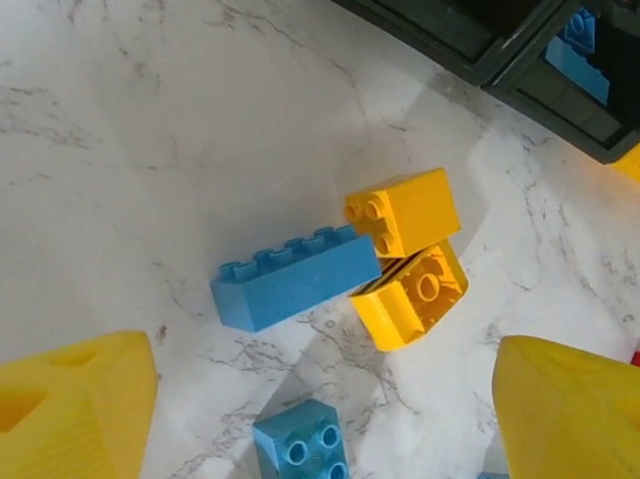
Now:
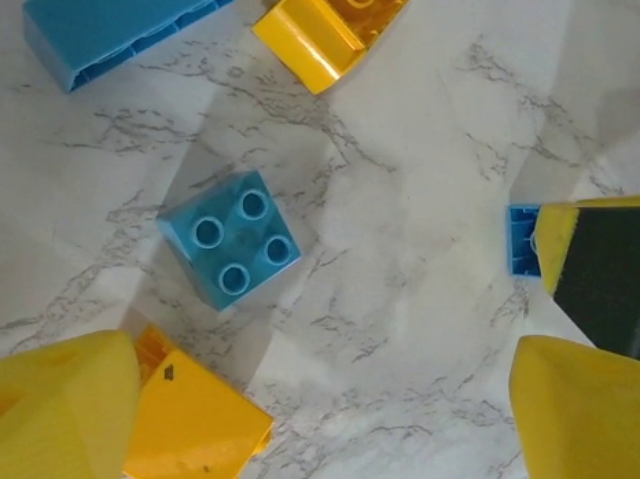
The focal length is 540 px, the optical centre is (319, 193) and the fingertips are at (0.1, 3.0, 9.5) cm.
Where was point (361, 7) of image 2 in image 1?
[428, 301]
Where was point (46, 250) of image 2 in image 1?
[176, 436]
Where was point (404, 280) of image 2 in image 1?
out of view
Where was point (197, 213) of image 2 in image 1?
[291, 435]
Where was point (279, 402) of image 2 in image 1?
out of view
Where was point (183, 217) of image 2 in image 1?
[281, 435]
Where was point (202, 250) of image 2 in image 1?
[289, 465]
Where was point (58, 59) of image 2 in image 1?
[249, 322]
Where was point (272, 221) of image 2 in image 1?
[337, 449]
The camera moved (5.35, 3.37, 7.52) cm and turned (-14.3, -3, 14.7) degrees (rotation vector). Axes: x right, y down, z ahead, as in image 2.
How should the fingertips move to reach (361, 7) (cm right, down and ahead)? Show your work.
Same point in image 1: (428, 301)
Lens distortion: small
With the camera's turn undone = (428, 301) rotated by (14.3, 3, -14.7) degrees = (463, 132)
Parallax in y = 132 - 7 = 125 px
Pixels from centre = 132 - 193 = -61 px
Depth = (focal length * move down - pixels from centre * move ahead) / parallax = (540 * 3.37 - (-61) * 7.52) / 125 = (1819.8 - (-458.72)) / 125 = 2278.52 / 125 = 18.2 cm
Right of the camera = (x - centre x) * depth / focal length = (361 - 319) * 18.2 / 540 = 1.4 cm
Down from the camera = (y - centre y) * depth / focal length = (7 - 193) * 18.2 / 540 = -6.3 cm
From the fingertips = (right, down, depth) - fingertips = (1.4, -6.3, 18.2) - (0.1, 3.0, 9.5) = (1.3, -9.3, 8.7) cm
Between the fingers? no
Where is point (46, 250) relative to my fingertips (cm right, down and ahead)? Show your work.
Same point in image 1: (176, 436)
Lens distortion: small
With the camera's turn undone = (176, 436) rotated by (14.3, 3, -14.7) degrees = (260, 309)
Parallax in x = 260 - 46 = 214 px
Pixels from centre = 260 - 319 = -59 px
Depth = (focal length * move right - pixels from centre * move ahead) / parallax = (540 * 5.35 - (-59) * 7.52) / 214 = (2889 - (-443.68)) / 214 = 3332.68 / 214 = 15.6 cm
Right of the camera = (x - centre x) * depth / focal length = (46 - 319) * 15.6 / 540 = -7.9 cm
Down from the camera = (y - centre y) * depth / focal length = (250 - 193) * 15.6 / 540 = 1.6 cm
From the fingertips = (right, down, depth) - fingertips = (-7.9, 1.6, 15.6) - (0.1, 3.0, 9.5) = (-8.0, -1.4, 6.1) cm
Between the fingers? no
